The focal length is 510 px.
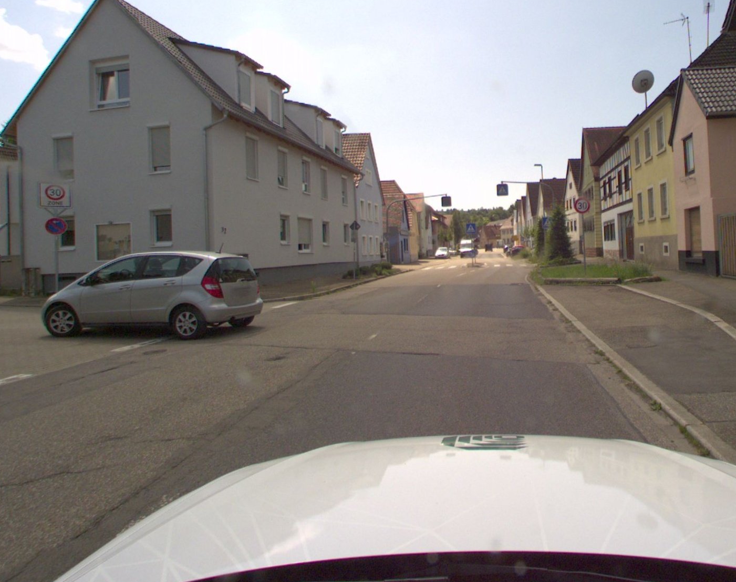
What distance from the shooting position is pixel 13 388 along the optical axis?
23.3 ft

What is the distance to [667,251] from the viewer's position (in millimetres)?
20290

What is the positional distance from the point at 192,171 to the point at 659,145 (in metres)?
19.1

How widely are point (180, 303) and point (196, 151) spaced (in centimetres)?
1099

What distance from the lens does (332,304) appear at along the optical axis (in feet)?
49.4

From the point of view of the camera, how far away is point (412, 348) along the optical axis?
7.87 m

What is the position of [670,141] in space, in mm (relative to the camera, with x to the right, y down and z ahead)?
(12080, -5852, 17959)

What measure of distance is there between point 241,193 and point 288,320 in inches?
419

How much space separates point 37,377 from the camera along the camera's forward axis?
7.58 meters

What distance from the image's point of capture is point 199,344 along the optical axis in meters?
9.57

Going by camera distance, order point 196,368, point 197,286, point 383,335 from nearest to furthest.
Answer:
1. point 196,368
2. point 383,335
3. point 197,286

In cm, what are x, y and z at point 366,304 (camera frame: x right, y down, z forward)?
(9, 34, 1441)

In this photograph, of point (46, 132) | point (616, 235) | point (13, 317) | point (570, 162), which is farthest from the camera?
point (570, 162)

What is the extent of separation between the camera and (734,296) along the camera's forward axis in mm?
9631

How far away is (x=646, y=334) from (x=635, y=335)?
181 millimetres

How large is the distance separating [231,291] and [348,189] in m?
24.1

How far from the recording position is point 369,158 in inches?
1525

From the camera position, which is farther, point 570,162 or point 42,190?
point 570,162

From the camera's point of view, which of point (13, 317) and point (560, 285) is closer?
point (13, 317)

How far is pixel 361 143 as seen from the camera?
37784 millimetres

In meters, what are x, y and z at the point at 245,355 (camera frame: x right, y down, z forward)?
(-1.67, 0.89, 8.09)

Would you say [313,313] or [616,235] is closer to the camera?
[313,313]

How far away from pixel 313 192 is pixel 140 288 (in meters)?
18.2
